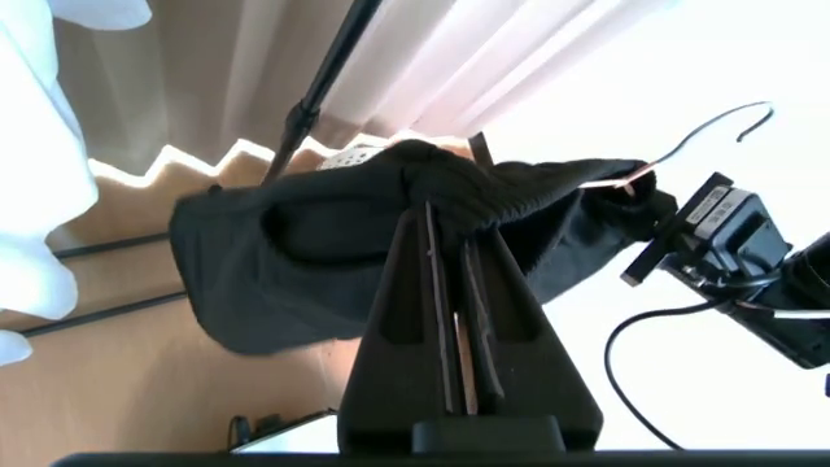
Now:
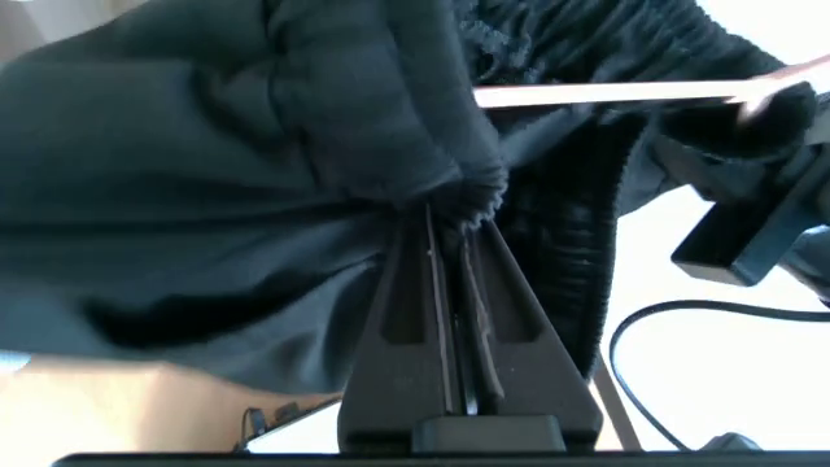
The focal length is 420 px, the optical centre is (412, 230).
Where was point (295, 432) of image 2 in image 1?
[279, 443]
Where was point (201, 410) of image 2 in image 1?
[185, 415]
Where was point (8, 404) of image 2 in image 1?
out of view
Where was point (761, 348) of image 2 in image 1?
[713, 394]
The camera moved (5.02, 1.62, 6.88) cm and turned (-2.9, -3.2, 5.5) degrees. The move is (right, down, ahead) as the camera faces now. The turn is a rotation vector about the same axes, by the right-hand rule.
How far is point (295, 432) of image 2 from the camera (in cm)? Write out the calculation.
Match in image 1: (279, 443)
Lens distortion: small
With the camera's turn undone = (279, 443) rotated by (2.9, 3.2, -5.5) degrees = (326, 424)
Parallax in x = 326 - 295 = 31 px
Pixels from centre = 326 - 412 = -86 px
Depth = (focal length × move right - pixels from centre × move ahead) / parallax = (420 × 5.02 - (-86) × 6.88) / 31 = (2108.4 - (-591.68)) / 31 = 2700.08 / 31 = 87.1 cm
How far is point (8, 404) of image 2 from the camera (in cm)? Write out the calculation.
Match in image 1: out of view, so can't triangulate
Depth by eye ≈ 87.1 cm
